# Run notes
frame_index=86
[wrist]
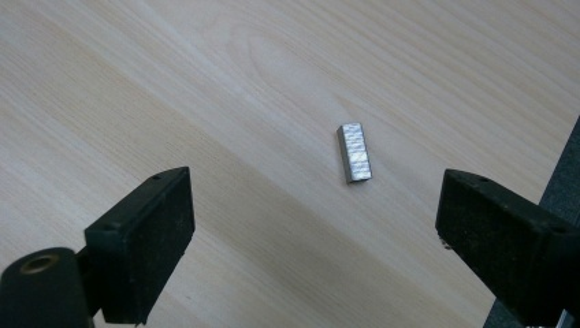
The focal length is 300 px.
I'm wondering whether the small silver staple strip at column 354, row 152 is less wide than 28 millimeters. yes
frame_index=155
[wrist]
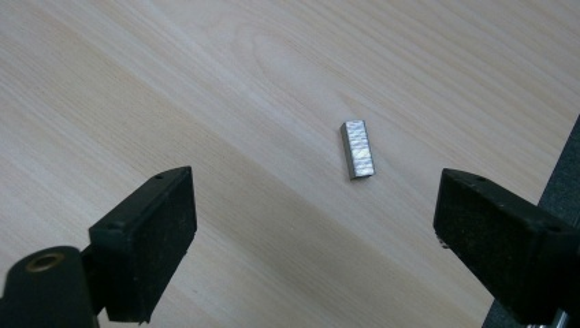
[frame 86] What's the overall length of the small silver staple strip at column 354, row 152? 35 millimeters
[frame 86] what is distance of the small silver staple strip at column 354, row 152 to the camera 174 millimeters
